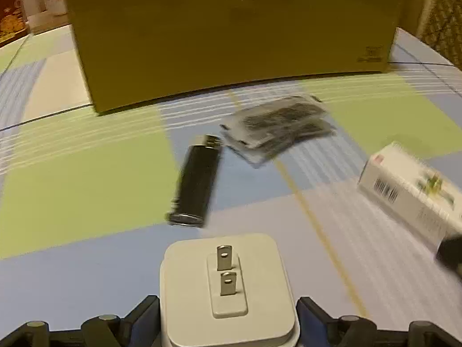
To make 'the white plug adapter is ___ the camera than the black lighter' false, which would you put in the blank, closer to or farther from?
Farther from.

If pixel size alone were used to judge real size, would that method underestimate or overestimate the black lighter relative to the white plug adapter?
Underestimate.

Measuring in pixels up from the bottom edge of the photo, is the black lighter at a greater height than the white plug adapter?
Yes.

